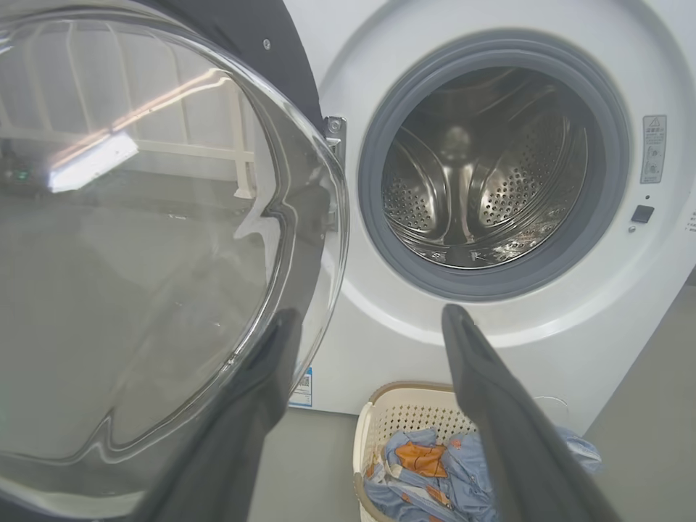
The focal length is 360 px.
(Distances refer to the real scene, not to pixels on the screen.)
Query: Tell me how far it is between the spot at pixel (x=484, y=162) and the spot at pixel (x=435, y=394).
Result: Best guess: 36.4 cm.
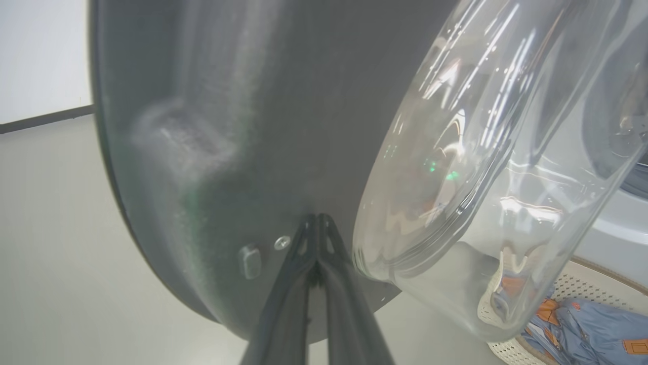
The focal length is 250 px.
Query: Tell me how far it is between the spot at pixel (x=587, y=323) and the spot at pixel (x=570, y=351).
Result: Best guess: 6.5 cm.
